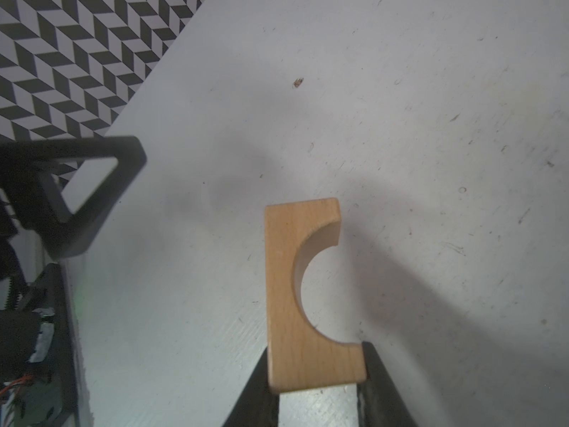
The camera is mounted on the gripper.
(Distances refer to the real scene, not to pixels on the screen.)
<question>how far apart the spot at pixel (314, 376) and the spot at pixel (474, 377)
Answer in a sentence.</question>
<answer>The direct distance between the spot at pixel (314, 376) and the spot at pixel (474, 377) works out to 3.2 in.</answer>
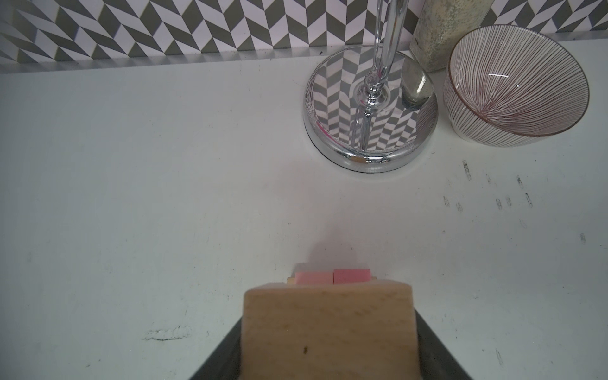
<question>how far apart the spot at pixel (162, 351) and the spot at pixel (163, 24)
Answer in a sentence.</question>
<answer>The direct distance between the spot at pixel (162, 351) and the spot at pixel (163, 24) works out to 12.9 in.</answer>
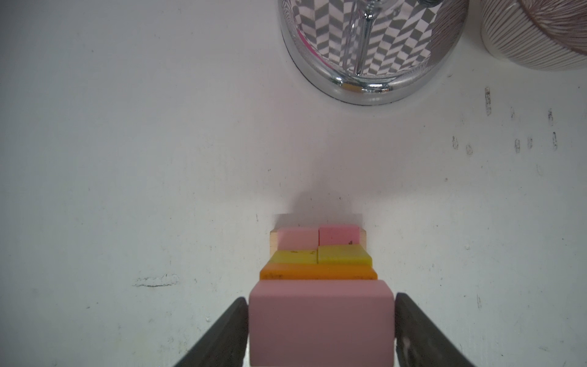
<question>how far apart the spot at pixel (351, 210) and the spot at pixel (142, 343)
Answer in a sentence.</question>
<answer>The direct distance between the spot at pixel (351, 210) and the spot at pixel (142, 343) works out to 8.3 in.</answer>
